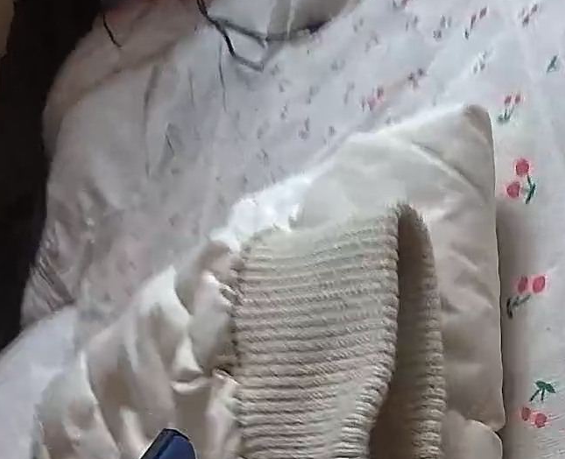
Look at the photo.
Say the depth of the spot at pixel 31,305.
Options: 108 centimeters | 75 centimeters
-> 75 centimeters
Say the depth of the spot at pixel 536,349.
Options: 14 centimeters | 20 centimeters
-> 14 centimeters
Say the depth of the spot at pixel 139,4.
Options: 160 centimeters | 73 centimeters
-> 73 centimeters
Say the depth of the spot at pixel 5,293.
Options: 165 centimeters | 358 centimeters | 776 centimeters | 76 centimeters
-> 76 centimeters
